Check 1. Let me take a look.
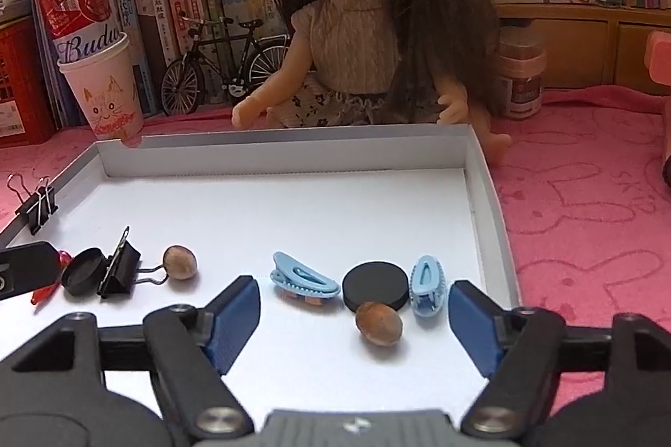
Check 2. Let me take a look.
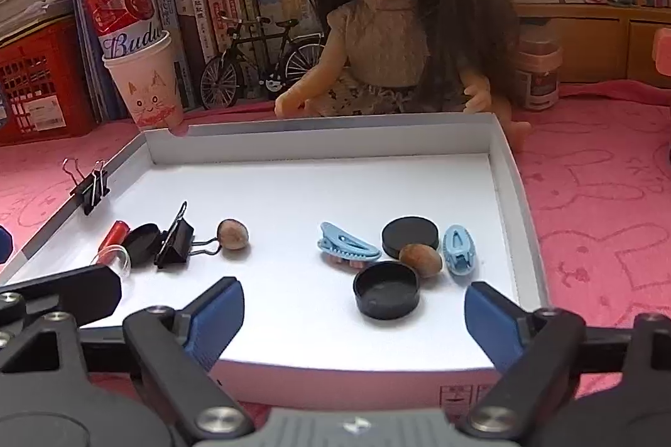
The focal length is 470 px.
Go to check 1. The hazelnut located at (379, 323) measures 21 millimetres across.
